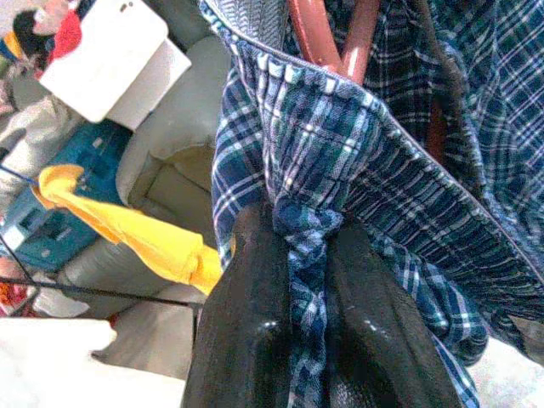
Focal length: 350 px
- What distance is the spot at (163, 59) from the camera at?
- About 1.032 meters.
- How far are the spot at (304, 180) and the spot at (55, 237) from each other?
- About 1.331 meters.
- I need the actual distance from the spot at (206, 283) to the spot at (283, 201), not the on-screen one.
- About 0.768 meters.
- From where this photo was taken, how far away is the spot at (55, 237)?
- About 1.166 meters.
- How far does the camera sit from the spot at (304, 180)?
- About 0.068 meters.
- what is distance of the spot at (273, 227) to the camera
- About 0.073 meters.
